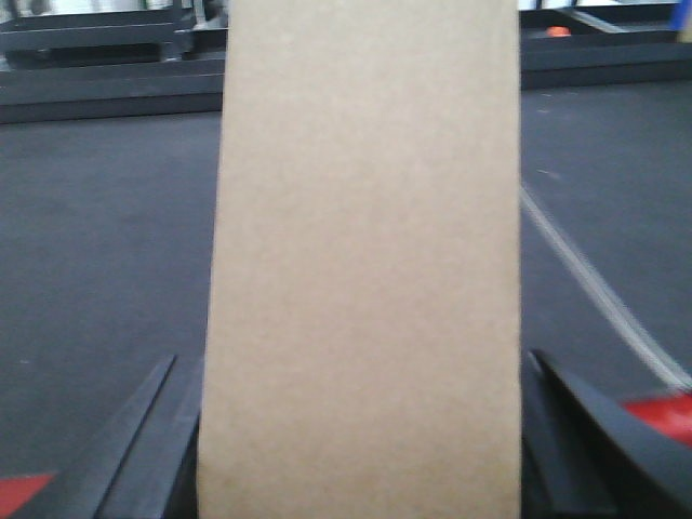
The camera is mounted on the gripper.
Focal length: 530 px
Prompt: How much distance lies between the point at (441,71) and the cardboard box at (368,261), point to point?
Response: Somewhere around 0.033 meters.

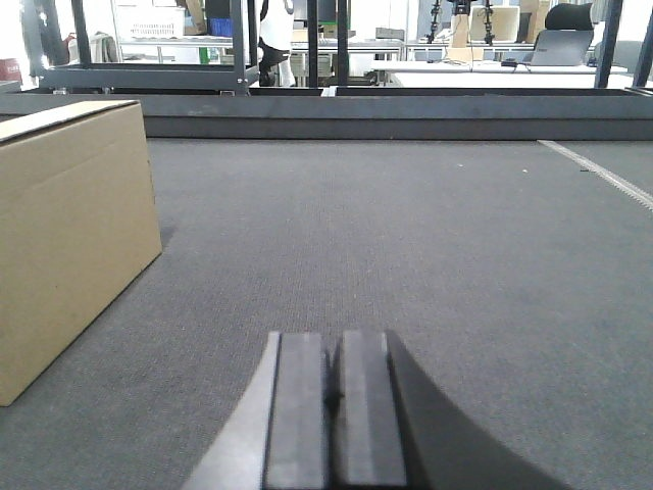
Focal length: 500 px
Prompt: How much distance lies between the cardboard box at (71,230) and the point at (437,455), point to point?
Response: Somewhere around 0.357 meters.

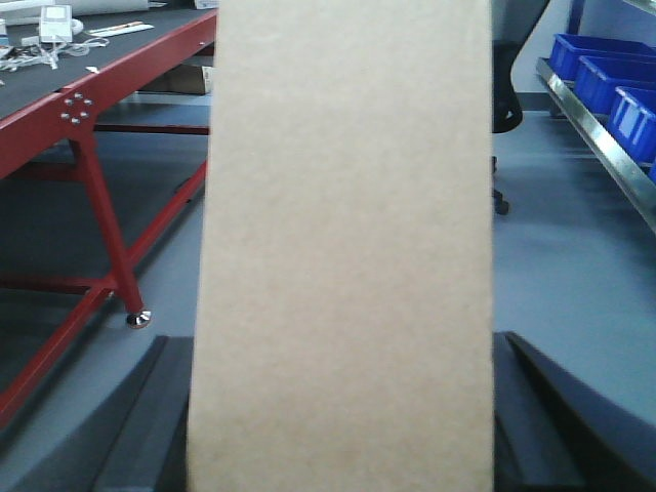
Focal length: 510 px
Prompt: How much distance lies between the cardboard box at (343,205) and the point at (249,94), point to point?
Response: Somewhere around 0.023 meters.

